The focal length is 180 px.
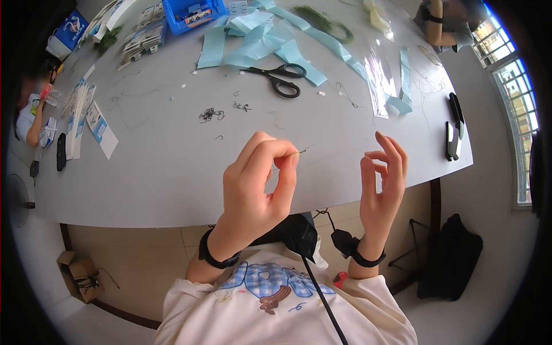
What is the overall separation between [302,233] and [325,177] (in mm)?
203

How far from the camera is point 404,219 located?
117.9cm

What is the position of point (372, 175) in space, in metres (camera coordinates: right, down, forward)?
(0.113, 0.002, 0.184)

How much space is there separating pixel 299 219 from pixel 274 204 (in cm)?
30.2

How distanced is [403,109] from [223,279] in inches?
19.34

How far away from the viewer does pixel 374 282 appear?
247 mm

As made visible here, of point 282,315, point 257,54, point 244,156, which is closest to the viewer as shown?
point 244,156

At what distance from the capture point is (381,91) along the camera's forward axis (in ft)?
0.974

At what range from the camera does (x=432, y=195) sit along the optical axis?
124.2cm

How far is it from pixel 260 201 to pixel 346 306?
0.718 ft

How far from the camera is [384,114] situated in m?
0.292

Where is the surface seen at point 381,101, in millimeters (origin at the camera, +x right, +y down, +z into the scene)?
(220, -150, 294)

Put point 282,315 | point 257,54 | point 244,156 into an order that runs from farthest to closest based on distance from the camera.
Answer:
point 257,54
point 282,315
point 244,156

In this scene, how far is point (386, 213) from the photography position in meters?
0.179

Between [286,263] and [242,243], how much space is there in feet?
0.627

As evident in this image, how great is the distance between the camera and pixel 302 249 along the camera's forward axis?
0.385 metres

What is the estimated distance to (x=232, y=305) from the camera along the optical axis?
18.8cm

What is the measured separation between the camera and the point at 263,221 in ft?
0.511

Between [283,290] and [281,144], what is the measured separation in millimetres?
224

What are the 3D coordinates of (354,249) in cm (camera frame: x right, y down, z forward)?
(13.9, 13.4, 26.7)

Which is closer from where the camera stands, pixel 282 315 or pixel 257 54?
pixel 282 315
